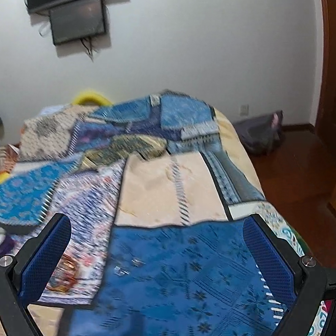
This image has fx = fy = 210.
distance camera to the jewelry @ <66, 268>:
21.9 centimeters.
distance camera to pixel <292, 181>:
131.4 centimeters.
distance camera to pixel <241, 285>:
20.1 centimeters.
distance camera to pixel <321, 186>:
123.1 centimeters.
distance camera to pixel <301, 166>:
144.3 centimeters.
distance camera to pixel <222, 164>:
43.0 centimeters.
